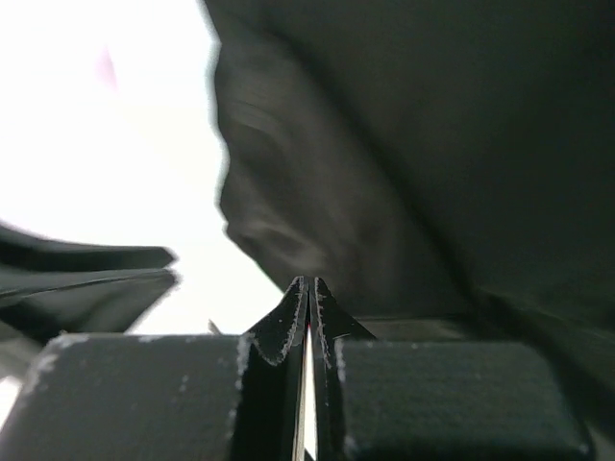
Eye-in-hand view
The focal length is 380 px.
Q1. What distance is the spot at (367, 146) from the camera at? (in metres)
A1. 0.145 m

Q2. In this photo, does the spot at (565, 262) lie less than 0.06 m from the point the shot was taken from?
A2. no

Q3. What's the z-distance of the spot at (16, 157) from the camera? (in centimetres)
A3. 48.7 cm

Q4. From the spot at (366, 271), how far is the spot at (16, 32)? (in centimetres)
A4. 51.1 cm

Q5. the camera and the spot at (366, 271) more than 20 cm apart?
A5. no

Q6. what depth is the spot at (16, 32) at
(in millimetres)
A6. 429 mm

